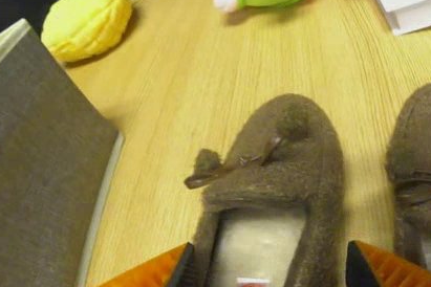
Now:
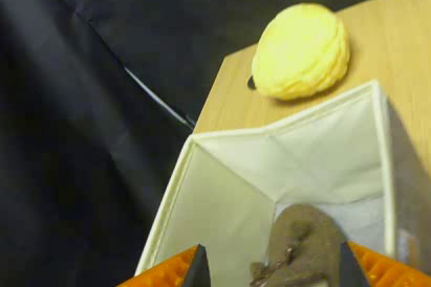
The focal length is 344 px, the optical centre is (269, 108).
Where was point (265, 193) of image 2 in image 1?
hidden
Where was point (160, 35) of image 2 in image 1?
[10, 3]
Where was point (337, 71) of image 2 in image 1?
[104, 37]
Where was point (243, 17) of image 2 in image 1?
out of view
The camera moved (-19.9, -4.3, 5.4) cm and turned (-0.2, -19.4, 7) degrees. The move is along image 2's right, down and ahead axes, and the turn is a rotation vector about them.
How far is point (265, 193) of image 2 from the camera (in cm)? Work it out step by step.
Match in image 1: hidden, so can't triangulate
Depth by eye ≈ 38.3 cm
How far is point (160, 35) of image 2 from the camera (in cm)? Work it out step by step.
Match in image 1: (10, 3)
Lens distortion: too large to triangulate
Depth by eye ≈ 90.6 cm
